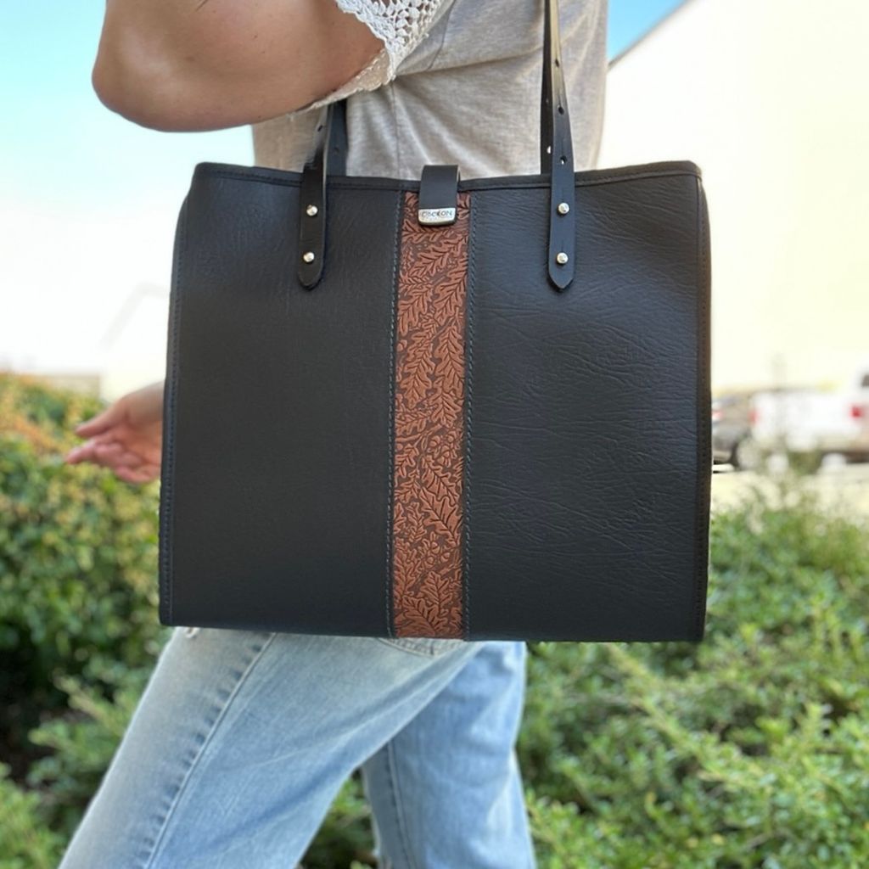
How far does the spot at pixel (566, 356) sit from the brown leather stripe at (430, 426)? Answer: About 10.7 cm.
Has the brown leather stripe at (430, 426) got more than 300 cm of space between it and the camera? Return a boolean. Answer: False
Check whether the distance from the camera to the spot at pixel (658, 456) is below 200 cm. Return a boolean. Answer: True
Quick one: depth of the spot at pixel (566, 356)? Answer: About 112.1 cm.
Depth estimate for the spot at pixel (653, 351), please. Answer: About 112.0 cm.
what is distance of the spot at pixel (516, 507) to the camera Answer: About 113.1 cm.
